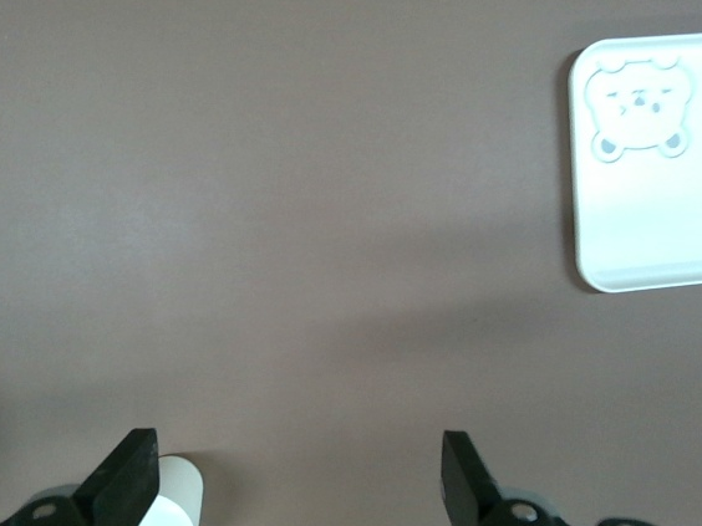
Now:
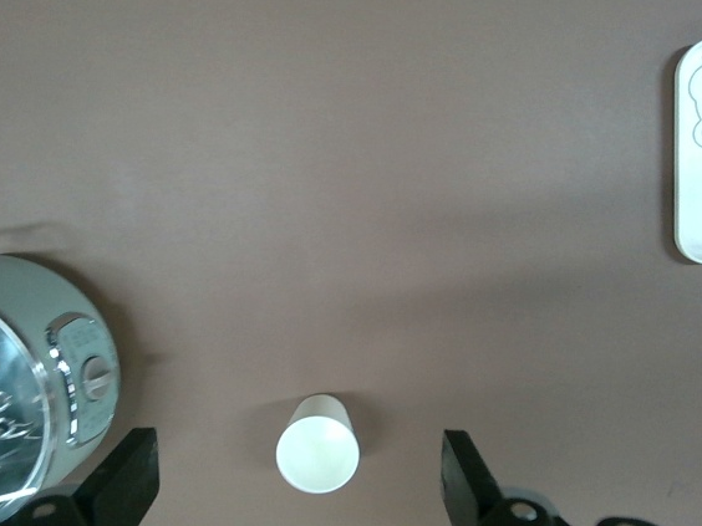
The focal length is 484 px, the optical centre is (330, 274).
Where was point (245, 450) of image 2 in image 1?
out of view
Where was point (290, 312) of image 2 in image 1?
[130, 355]
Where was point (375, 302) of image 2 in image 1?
[234, 341]
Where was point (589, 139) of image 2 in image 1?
[479, 150]
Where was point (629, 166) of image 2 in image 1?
[524, 180]
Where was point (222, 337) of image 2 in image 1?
[43, 387]
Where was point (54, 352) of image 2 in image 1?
out of view
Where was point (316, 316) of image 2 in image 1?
[162, 359]
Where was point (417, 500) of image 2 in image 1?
out of view
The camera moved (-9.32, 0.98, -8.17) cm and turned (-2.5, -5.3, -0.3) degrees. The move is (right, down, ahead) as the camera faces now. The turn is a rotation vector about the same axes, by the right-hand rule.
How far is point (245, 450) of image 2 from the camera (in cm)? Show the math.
Match in image 1: out of view, so can't triangulate
Depth ≈ 54.0 cm
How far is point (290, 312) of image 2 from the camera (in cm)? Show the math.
Match in image 1: (130, 355)
Lens distortion: small
Corrected for the turn = (130, 355) rotated by (2.5, 5.3, 0.3) degrees = (181, 330)
Parallax in x = 181 − 290 = -109 px
Pixels from centre = 181 − 330 = -149 px
Depth = (focal length × move right − pixels from centre × move ahead) / parallax = (484 × (-9.32) − (-149) × (-8.17)) / (-109) = (-4510.88 − 1217.33) / (-109) = -5728.21 / (-109) = 52.6 cm
